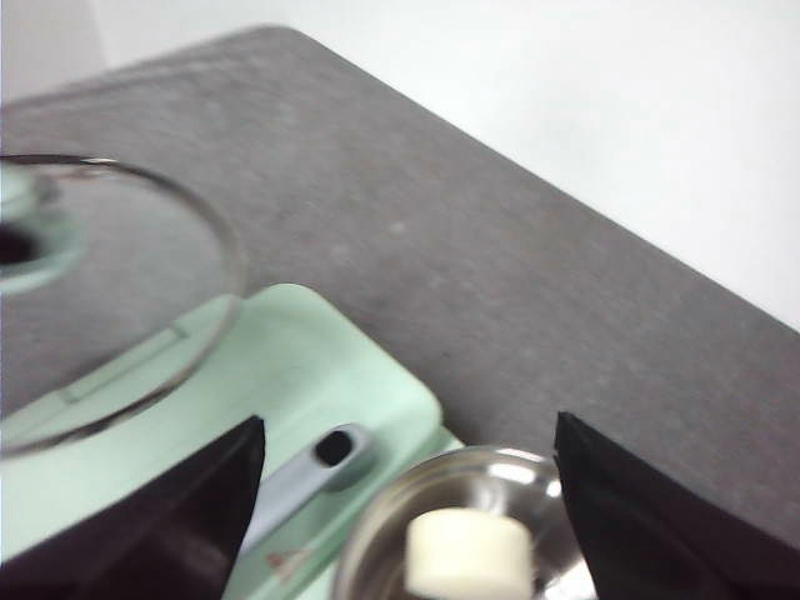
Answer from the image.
<question>I'm trying to aim at the bun — tell me the sideways and up/down shift. Answer in inches.</question>
<answer>1.0 in to the right and 5.3 in down</answer>
<question>How far away along the pointing direction is the bun from the gripper fingertips (inches)?</question>
<answer>3.9 in</answer>
